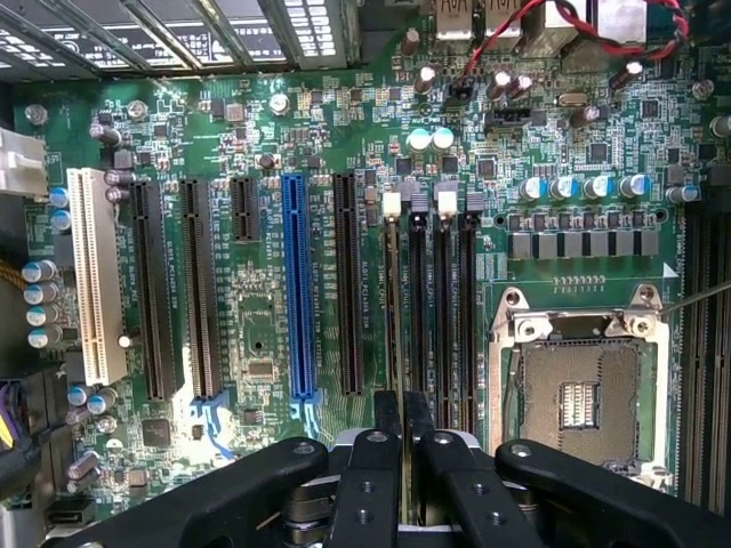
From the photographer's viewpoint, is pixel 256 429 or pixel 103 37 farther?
pixel 256 429

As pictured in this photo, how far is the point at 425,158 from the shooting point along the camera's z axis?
7.29 inches

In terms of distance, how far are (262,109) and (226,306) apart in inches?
3.31

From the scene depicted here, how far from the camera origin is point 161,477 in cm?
19.9

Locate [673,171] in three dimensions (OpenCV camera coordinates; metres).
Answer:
(0.127, -0.044, 0.183)

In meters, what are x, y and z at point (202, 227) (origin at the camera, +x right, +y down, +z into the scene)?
(-0.067, -0.021, 0.185)

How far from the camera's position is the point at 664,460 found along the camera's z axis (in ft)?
0.637

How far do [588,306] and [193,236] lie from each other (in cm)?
16.8

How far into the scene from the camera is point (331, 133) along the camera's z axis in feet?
0.607

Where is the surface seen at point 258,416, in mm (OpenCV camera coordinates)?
(-46, 60, 196)

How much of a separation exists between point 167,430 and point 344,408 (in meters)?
0.079

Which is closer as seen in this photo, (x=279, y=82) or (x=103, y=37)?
(x=103, y=37)

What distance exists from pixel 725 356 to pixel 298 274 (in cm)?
18.3

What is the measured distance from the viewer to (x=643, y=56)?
174 millimetres

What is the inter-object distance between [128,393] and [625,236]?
0.724ft

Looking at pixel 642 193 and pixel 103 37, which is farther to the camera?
pixel 642 193

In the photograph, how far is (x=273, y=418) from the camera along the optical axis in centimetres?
19.6

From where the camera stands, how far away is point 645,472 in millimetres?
194

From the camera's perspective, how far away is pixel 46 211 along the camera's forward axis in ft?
0.618

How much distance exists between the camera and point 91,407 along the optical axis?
0.188 m

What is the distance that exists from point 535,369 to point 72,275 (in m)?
0.201
